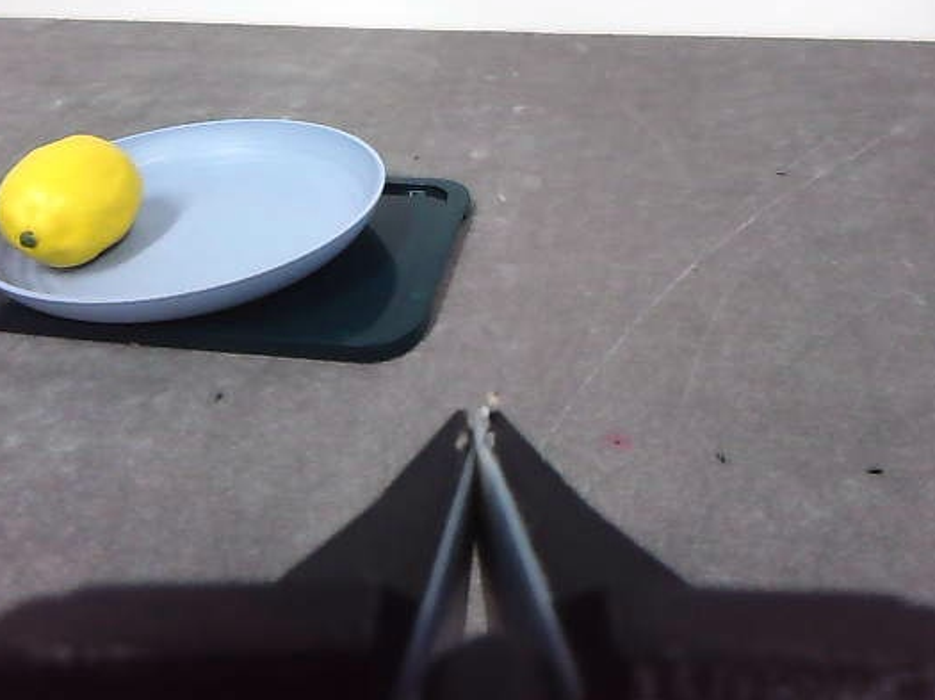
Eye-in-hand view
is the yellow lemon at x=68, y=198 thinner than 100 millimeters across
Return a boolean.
True

